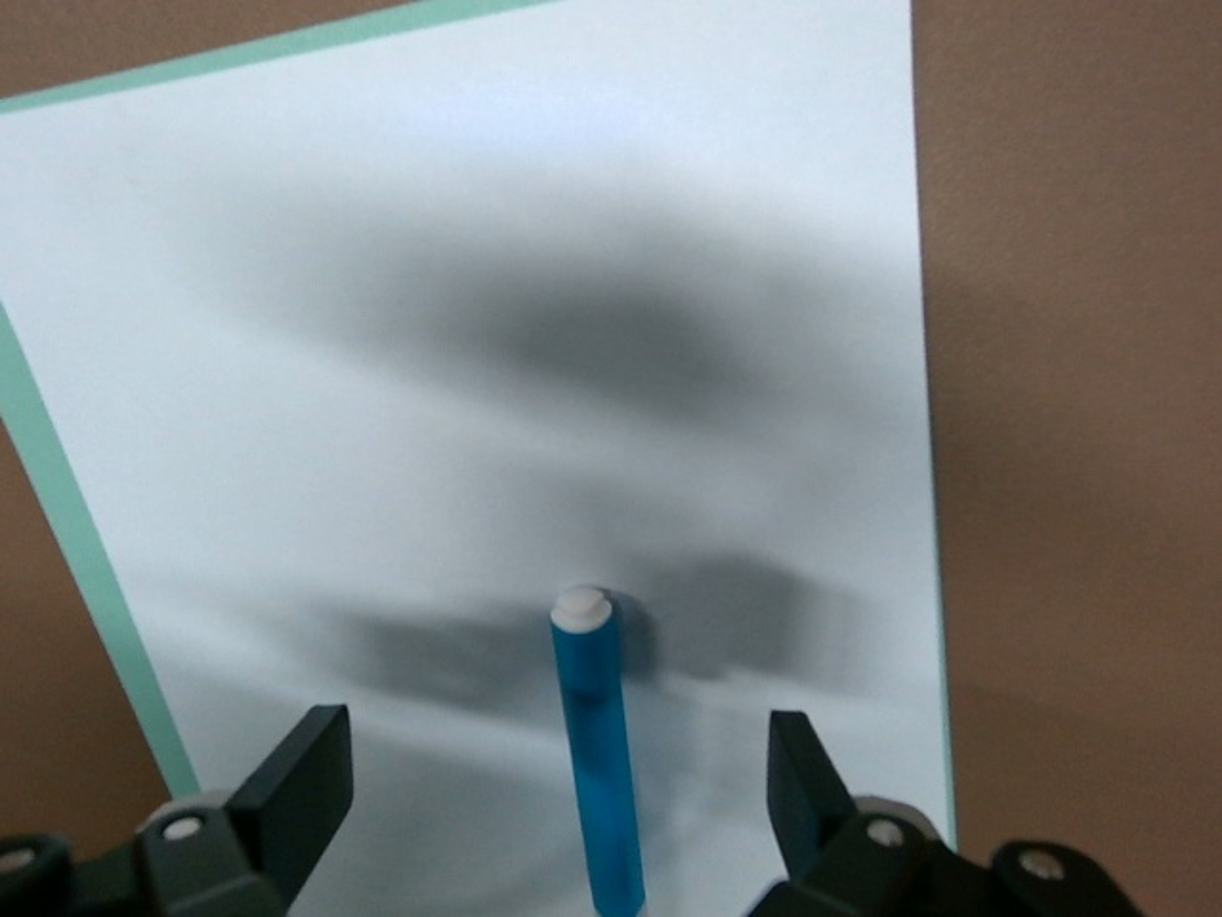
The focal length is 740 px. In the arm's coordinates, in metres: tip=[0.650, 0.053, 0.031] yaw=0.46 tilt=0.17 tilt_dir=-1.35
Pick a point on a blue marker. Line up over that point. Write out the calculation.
Blue marker: at (583, 621)
Going straight down, the gripper lands at: (573, 683)
Gap right in the image ~ 0.003 m
Gap up in the image ~ 0.015 m
Image right, in the arm's axes = (cos(yaw), sin(yaw)) = (cos(0.46), sin(0.46)) = (0.896, 0.444)
Image up, in the arm's axes = (-sin(yaw), cos(yaw)) = (-0.444, 0.896)
Move = gap right * image right + gap up * image up = 0.003 * (0.896, 0.444) + 0.015 * (-0.444, 0.896) = (-0.004, 0.015) m
Goal = tip + move = (0.650, 0.053) + (-0.004, 0.015) = (0.646, 0.068) m
Distance to move = sqrt((-0.004)**2 + 0.015**2) = 0.016 m
Lined up before the move (within 0.02 m)? 0.016 < 0.02, so yes
